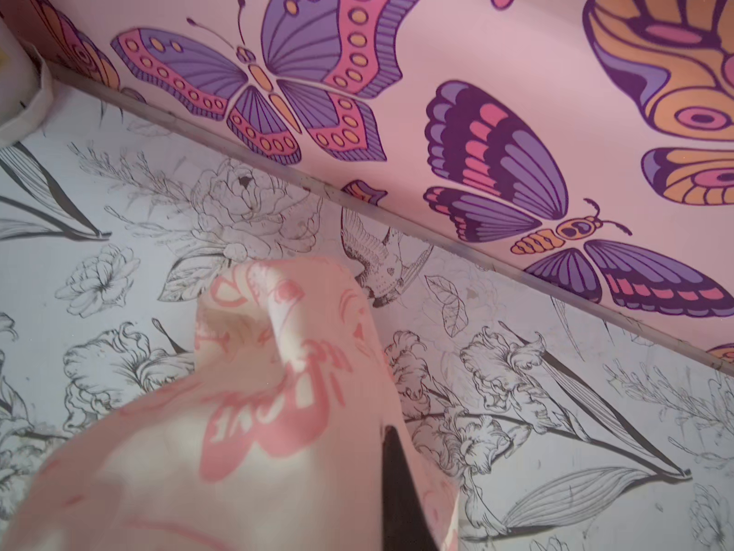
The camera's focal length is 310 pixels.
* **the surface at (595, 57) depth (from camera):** 19.2 cm
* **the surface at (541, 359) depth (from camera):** 32.1 cm
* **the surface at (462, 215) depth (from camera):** 34.2 cm
